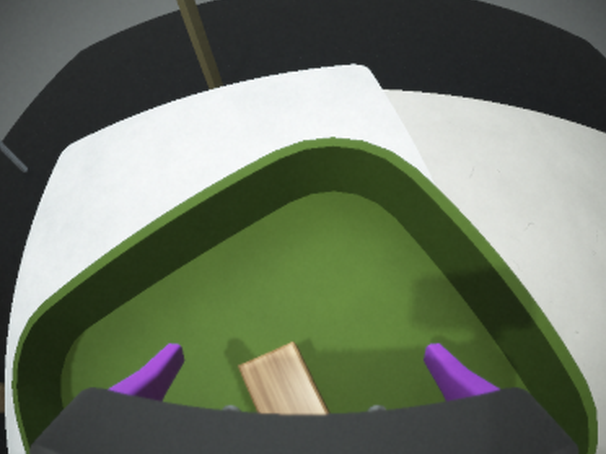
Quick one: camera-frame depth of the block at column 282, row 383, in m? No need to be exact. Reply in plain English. Seen from the camera, the block at column 282, row 383 lies at a depth of 0.12 m.
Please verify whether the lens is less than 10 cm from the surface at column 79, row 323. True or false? false
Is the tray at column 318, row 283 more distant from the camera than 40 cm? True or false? false
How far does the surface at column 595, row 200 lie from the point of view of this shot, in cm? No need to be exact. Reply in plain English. Along the camera's viewing axis, the surface at column 595, row 200 is 17 cm out.
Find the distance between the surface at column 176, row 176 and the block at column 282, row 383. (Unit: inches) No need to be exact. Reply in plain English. The surface at column 176, row 176 and the block at column 282, row 383 sit about 7 in from each other.
